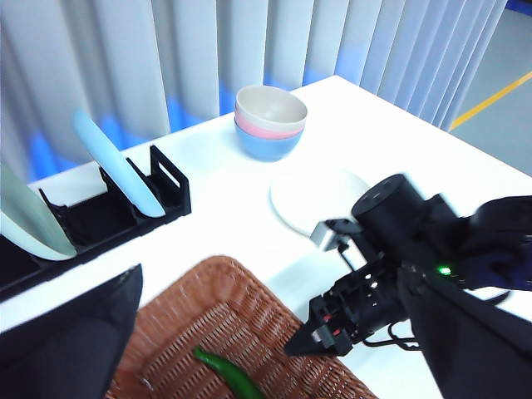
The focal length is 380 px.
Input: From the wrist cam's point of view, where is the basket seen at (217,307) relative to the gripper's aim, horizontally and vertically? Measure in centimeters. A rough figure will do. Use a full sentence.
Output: Along its own axes, the gripper should go toward the basket seen at (217,307) by 7 cm left and 25 cm down.
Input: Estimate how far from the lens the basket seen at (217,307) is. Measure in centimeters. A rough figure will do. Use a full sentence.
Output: From the viewpoint of this photo, the basket seen at (217,307) is 51 cm away.
